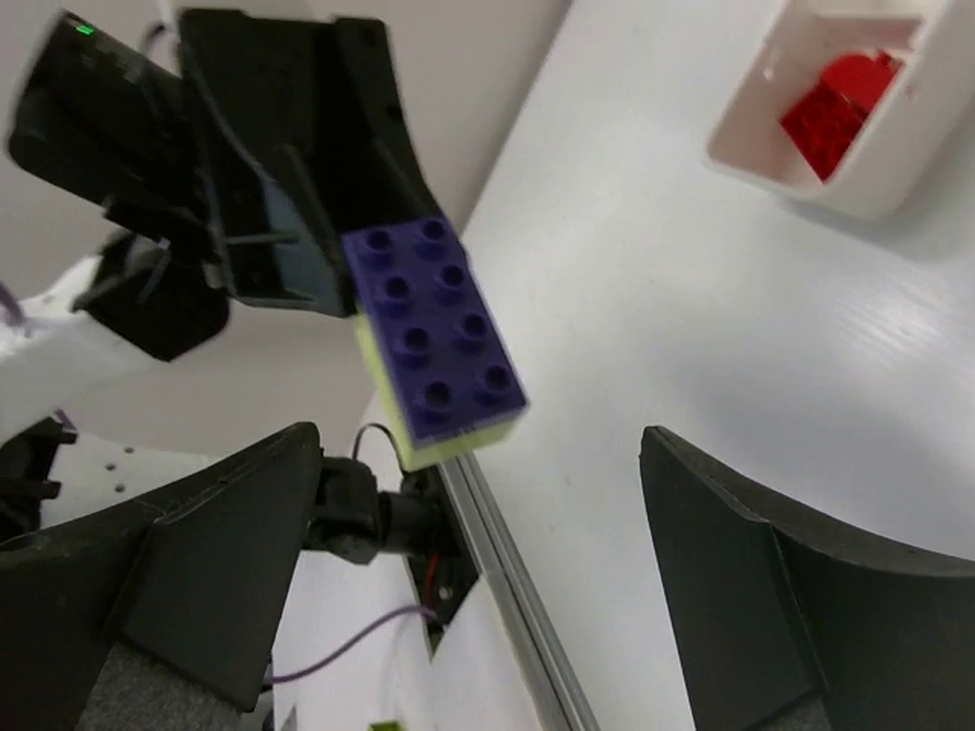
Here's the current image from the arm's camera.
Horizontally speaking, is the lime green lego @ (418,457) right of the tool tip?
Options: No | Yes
No
